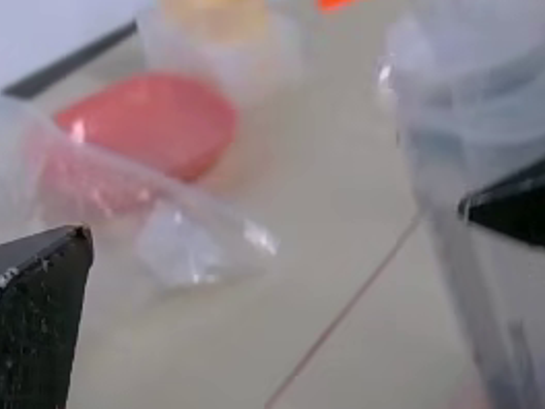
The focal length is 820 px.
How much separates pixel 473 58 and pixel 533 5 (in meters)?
0.02

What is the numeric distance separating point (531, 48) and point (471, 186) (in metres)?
0.03

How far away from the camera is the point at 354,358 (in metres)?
0.40

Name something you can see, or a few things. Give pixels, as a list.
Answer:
- syringe (525, 317)

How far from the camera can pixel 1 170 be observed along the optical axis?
50.9cm

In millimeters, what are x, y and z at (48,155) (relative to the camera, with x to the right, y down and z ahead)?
(-139, -30, 502)

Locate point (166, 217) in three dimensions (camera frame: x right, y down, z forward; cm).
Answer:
(-6.0, 0.8, 46.1)

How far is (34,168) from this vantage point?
0.50 meters

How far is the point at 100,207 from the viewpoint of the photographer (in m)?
0.48

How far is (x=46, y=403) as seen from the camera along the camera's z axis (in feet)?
0.27

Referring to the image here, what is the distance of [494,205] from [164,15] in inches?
20.02

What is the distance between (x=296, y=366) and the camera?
40.6 centimetres

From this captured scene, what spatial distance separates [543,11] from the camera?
17.4cm

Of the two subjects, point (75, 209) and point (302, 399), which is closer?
point (302, 399)

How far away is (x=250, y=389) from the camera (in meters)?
0.40

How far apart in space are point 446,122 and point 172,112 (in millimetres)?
432

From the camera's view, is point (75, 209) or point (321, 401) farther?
point (75, 209)
